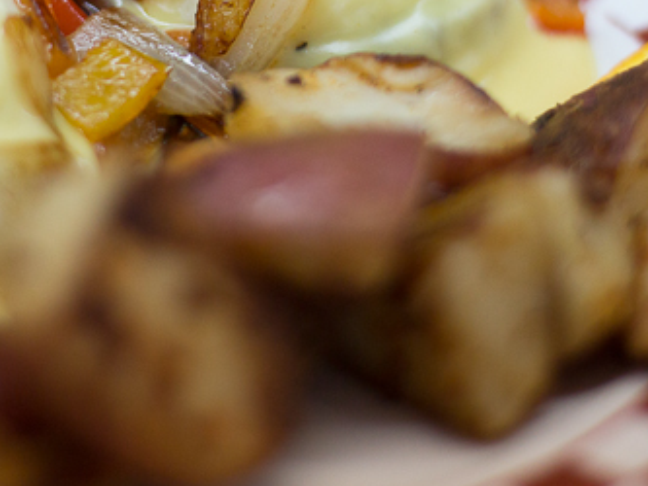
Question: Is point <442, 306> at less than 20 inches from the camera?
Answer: yes

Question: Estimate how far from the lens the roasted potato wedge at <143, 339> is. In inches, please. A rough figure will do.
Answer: about 9 inches

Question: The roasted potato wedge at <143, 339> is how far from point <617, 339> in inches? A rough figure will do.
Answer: about 3 inches

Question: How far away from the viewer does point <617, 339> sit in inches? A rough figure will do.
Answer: about 10 inches

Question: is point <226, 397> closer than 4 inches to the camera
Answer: no

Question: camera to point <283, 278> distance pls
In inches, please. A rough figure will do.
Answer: about 9 inches

